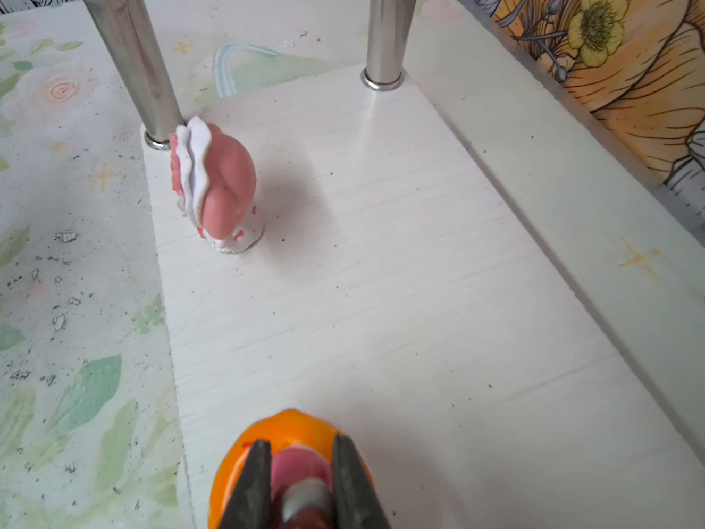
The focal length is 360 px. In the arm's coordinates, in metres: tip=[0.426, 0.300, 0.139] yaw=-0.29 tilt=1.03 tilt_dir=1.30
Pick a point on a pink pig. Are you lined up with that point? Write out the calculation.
Pink pig: pixel (211, 160)
Spot straight below the gripper: (305, 479)
Gap right in the image ≈ -0.037 m
Gap up in the image ≈ 0.107 m
Image right, in the arm's axes = (cos(yaw), sin(yaw)) = (cos(-0.29), sin(-0.29)) = (0.958, -0.286)
Image up, in the arm's axes = (-sin(yaw), cos(yaw)) = (0.286, 0.958)
Move = gap right × image right + gap up × image up = -0.037 × (0.958, -0.286) + 0.107 × (0.286, 0.958) = (-0.005, 0.113) m
Target = tip + move = (0.426, 0.300) + (-0.005, 0.113) = (0.421, 0.413) m
Distance to move = √((-0.005)² + 0.113²) = 0.113 m
Lined up (within 0.02 m)? 0.113 ≥ 0.02, so no
